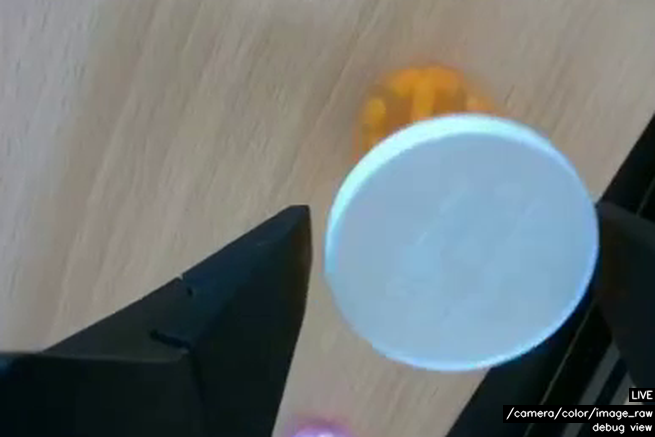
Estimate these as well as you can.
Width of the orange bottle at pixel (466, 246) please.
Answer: Looks like 4.5 cm.
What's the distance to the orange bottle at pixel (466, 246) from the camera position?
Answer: Roughly 8.9 cm from the viewpoint.
